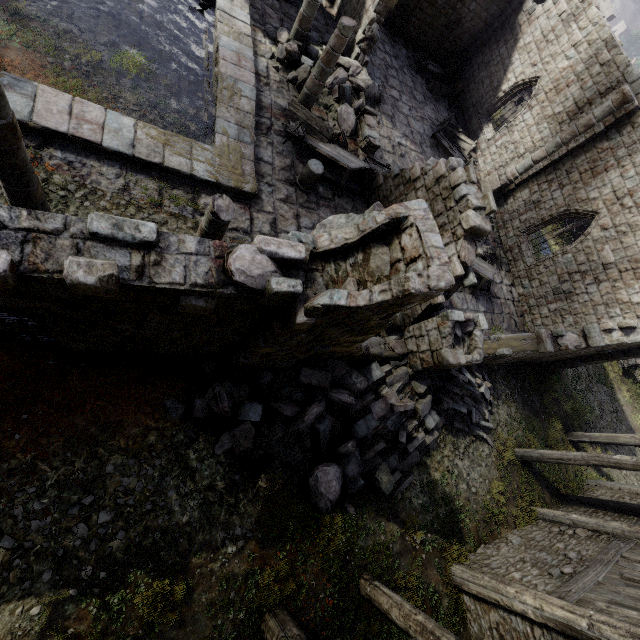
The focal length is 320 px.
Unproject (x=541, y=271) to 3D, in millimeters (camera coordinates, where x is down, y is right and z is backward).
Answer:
(-2407, 10994, -15883)

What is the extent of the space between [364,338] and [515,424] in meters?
10.5

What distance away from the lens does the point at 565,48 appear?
15633 mm

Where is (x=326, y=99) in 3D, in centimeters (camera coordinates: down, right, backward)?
(-918, 27, -1332)

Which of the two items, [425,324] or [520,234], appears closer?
[425,324]

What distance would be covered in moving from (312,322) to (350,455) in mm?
5426

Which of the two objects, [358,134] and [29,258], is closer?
[29,258]

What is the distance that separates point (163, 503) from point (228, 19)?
51.0 ft

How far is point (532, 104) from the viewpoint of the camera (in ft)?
55.3

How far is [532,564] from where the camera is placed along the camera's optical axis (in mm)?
8641

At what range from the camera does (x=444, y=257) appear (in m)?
3.79

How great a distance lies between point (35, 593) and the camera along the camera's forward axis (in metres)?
4.92

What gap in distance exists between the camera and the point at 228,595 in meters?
6.13

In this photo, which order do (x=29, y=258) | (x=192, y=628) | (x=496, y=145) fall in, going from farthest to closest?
(x=496, y=145)
(x=192, y=628)
(x=29, y=258)

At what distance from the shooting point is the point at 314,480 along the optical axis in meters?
7.40

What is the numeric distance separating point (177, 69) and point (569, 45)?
1819 cm

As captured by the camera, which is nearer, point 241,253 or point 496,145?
point 241,253

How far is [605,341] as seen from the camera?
11.5m

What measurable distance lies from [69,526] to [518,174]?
21.7 meters

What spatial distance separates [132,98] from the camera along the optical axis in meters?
9.32

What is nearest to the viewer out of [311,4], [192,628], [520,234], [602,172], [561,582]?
[192,628]

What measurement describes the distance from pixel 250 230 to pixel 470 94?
19352 millimetres

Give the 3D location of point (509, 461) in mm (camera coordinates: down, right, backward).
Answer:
(5299, 7097, -11984)
